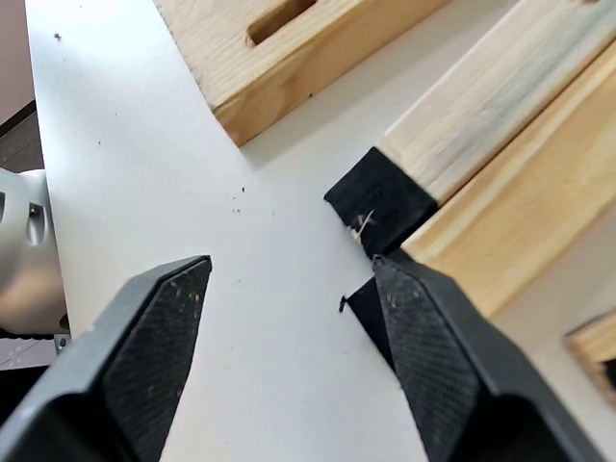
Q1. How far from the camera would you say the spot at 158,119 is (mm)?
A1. 177 millimeters

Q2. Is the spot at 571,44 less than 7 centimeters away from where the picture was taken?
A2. nope

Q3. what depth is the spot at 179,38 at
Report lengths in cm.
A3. 14.6 centimeters

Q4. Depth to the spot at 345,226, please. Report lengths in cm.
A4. 12.6 centimeters

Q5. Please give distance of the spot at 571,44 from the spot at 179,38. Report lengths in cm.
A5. 16.6 centimeters

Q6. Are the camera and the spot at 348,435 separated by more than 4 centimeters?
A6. yep

